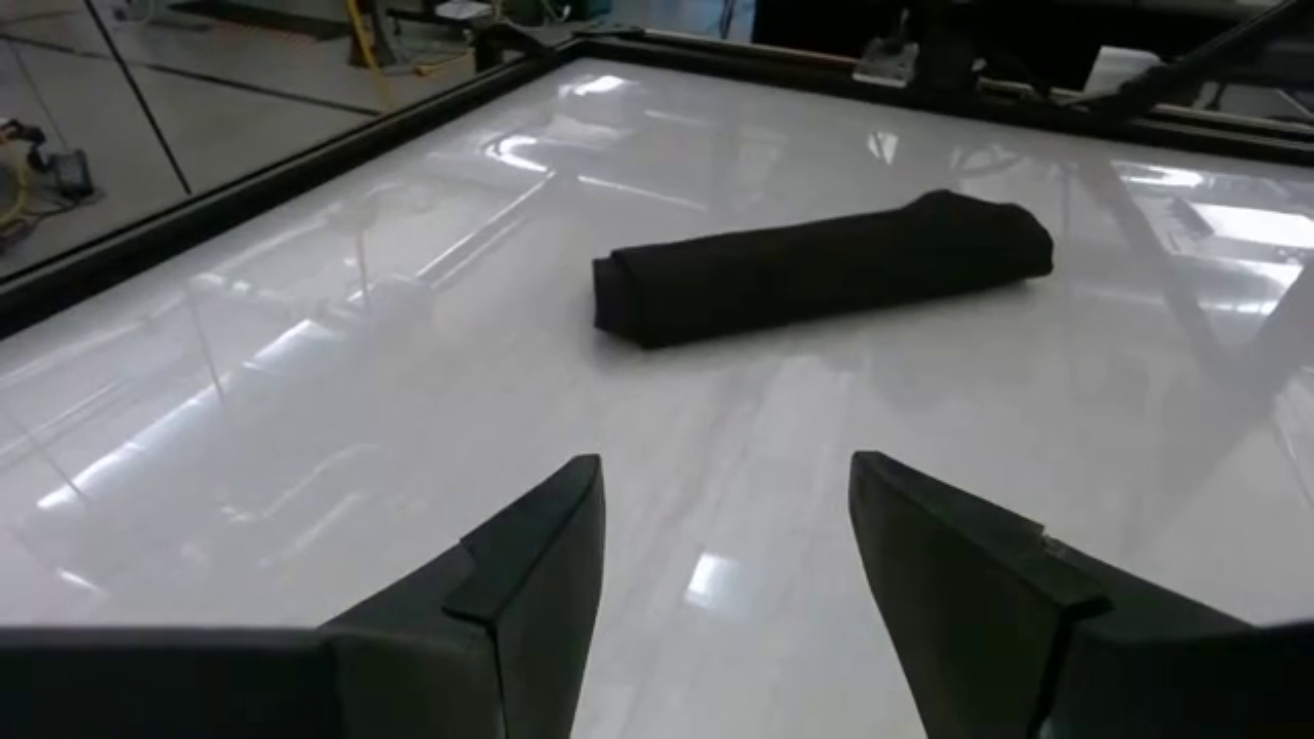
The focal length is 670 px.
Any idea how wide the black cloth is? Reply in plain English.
Close to 4.9 cm.
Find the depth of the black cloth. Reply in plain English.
Roughly 33.2 cm.
